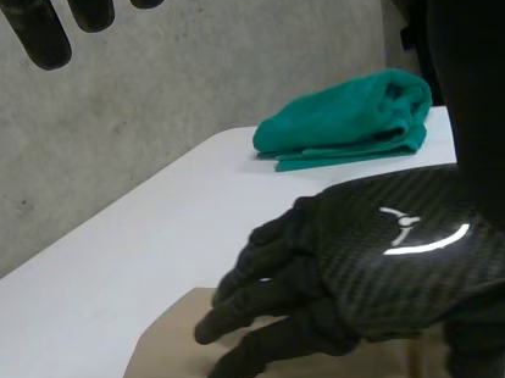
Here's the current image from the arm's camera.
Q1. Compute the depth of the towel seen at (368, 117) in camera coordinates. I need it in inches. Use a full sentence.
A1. The distance between the lens and the towel seen at (368, 117) is 23.5 in.

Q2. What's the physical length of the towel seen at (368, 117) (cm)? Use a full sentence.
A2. In the real world, the longest dimension of the towel seen at (368, 117) is about 24.7 cm.

